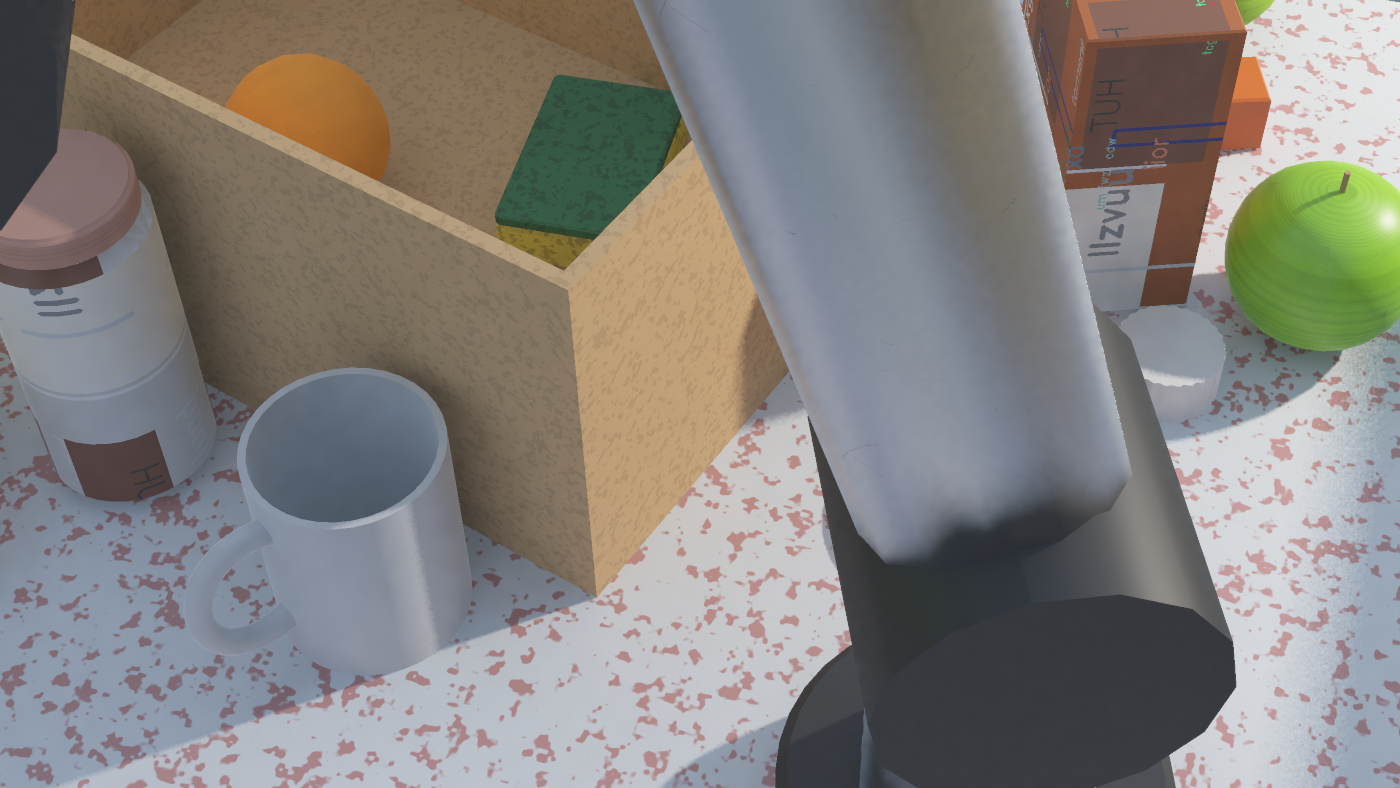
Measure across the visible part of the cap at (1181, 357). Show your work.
Real span ≈ 4.7 cm
Endpoints: (1160, 306), (1203, 410)
Span in pixels = √((1203 − 1160)² + (410 − 306)²) = 113 px
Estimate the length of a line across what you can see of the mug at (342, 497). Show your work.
Real span ≈ 11.3 cm
Endpoints: (318, 664), (362, 368)
Span in pixels = √((362 − 318)² + (664 − 368)²) = 299 px
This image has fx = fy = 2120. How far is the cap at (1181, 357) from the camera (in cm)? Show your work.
Distance = focal length × real span / span in pixels = 2120 × 4.7 / 113 = 88.2 cm
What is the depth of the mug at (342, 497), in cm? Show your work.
Distance = focal length × real span / span in pixels = 2120 × 11.3 / 299 = 80.1 cm
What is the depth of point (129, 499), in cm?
83.8
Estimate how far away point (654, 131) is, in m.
0.94
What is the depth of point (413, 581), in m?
0.76
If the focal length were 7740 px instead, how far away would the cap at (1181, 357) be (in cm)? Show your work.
Distance = focal length × real span / span in pixels = 7740 × 4.7 / 113 = 321.9 cm
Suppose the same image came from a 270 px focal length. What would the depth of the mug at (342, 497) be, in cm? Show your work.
Distance = focal length × real span / span in pixels = 270 × 11.3 / 299 = 10.2 cm
